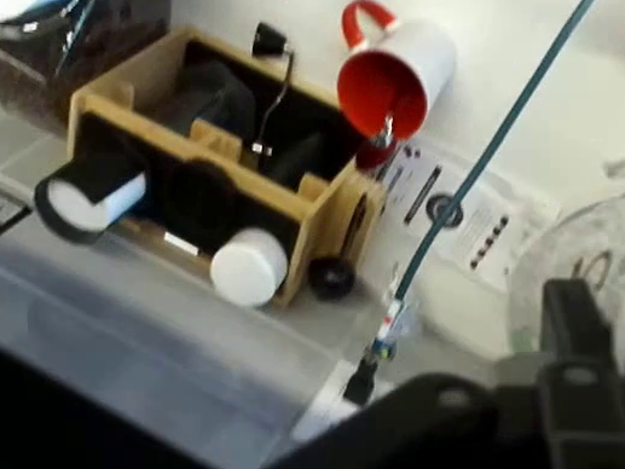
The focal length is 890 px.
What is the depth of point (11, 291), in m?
0.813
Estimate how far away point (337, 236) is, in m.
0.886
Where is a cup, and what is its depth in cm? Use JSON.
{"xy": [400, 65], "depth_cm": 84.0}
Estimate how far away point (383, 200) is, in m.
0.963
